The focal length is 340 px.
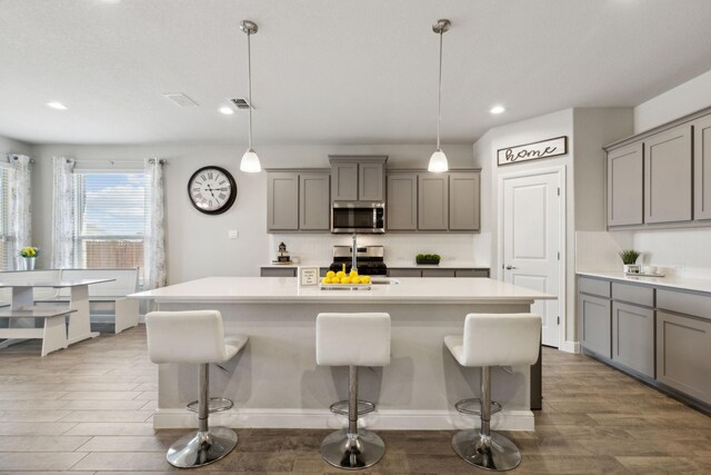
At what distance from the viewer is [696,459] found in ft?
6.25

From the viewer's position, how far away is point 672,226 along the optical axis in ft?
9.57

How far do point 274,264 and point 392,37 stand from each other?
10.9 ft

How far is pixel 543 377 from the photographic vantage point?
3059mm

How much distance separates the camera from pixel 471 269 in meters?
4.52

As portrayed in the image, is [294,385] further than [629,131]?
No

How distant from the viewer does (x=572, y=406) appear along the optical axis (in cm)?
251

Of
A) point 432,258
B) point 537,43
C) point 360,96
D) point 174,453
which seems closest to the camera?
point 174,453

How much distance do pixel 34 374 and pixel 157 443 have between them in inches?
79.0

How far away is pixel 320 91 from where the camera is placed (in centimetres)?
329

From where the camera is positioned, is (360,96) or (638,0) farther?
(360,96)

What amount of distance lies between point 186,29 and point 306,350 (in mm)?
2358

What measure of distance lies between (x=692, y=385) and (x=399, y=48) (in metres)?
3.28

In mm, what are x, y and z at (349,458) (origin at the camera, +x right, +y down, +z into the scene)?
(-34, 1238, 1882)

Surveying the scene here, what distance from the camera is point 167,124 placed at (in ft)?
13.9

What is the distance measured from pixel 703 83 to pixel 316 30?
3370mm

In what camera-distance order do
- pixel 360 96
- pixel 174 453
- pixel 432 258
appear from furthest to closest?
pixel 432 258
pixel 360 96
pixel 174 453

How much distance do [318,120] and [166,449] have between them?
3.48 metres

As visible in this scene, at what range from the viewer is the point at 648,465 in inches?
73.2

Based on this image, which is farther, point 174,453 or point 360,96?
point 360,96

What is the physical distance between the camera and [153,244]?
5.04m

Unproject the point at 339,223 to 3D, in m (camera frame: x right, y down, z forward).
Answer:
(-0.23, -0.21, 4.81)

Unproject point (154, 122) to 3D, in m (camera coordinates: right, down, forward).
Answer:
(-2.51, -1.43, 4.20)
